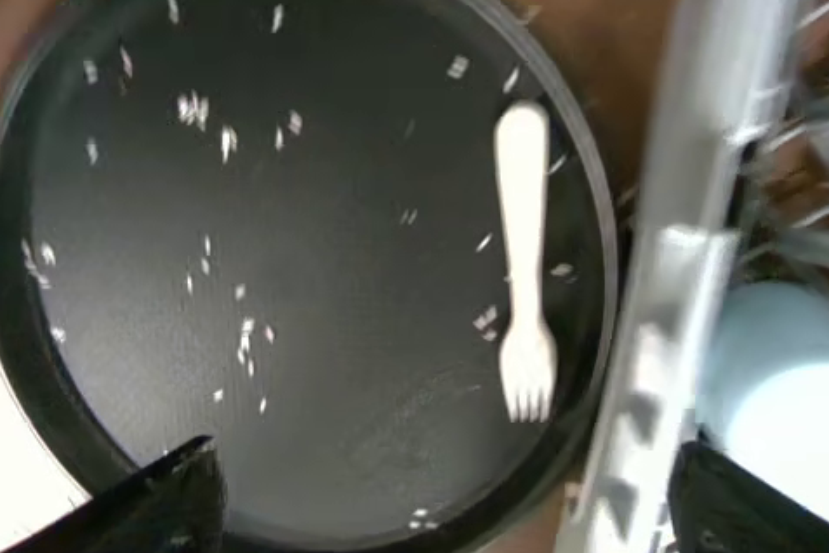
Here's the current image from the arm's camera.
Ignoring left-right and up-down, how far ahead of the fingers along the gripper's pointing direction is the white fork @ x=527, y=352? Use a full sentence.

The along-axis distance from the fingertips to the white fork @ x=527, y=352 works out to 17.2 centimeters.

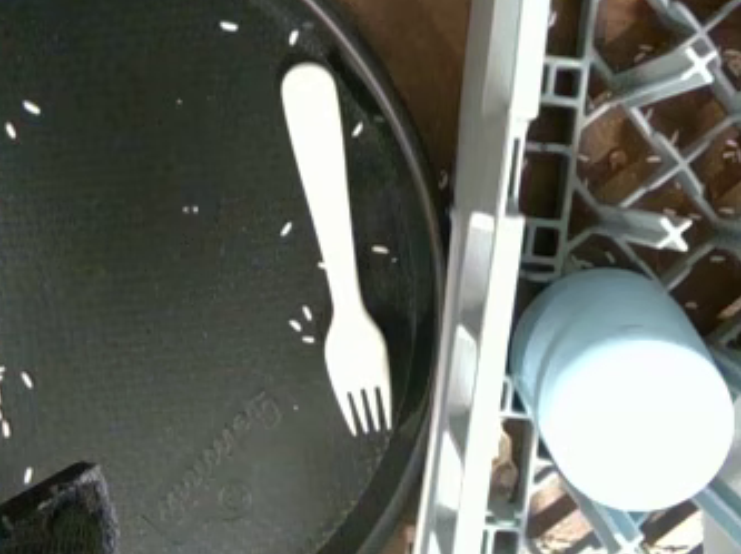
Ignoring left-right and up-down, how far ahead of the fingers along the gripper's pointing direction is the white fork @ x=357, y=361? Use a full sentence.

The along-axis distance from the fingertips to the white fork @ x=357, y=361 works out to 19.1 centimeters.

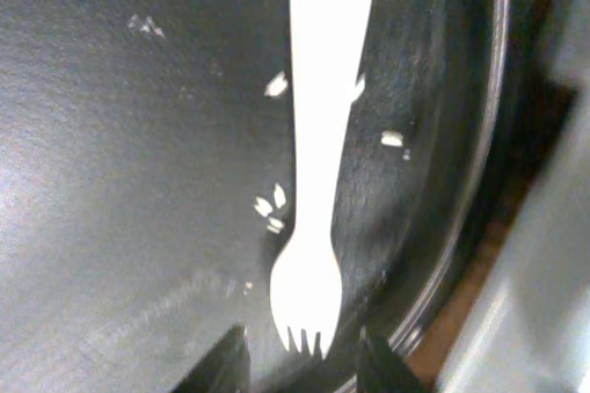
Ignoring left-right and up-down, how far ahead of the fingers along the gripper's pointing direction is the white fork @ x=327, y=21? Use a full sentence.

The along-axis distance from the fingertips to the white fork @ x=327, y=21 works out to 4.0 centimeters.

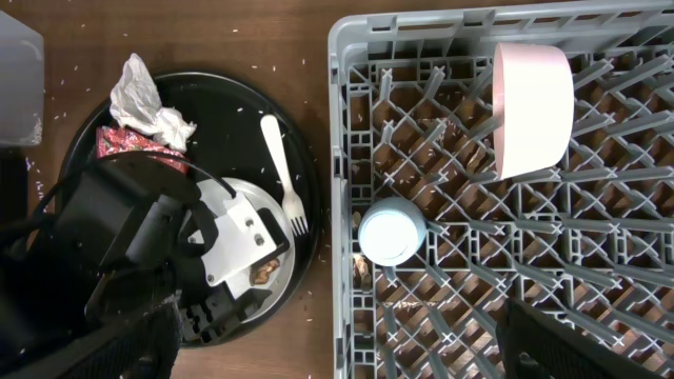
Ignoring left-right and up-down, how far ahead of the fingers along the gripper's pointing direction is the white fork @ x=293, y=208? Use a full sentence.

The along-axis distance from the fingertips to the white fork @ x=293, y=208 works out to 30.9 centimeters.

